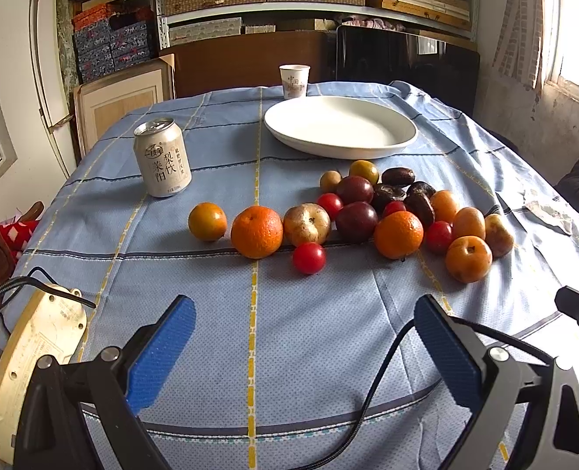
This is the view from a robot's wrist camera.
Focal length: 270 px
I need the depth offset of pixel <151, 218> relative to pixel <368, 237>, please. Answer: Approx. 49 millimetres
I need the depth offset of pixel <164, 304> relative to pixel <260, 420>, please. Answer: Approx. 73 millimetres
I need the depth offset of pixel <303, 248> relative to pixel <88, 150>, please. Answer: Approx. -954 millimetres
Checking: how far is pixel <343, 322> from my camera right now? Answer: Approx. 189 millimetres
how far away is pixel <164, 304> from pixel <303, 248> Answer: Approx. 128 millimetres
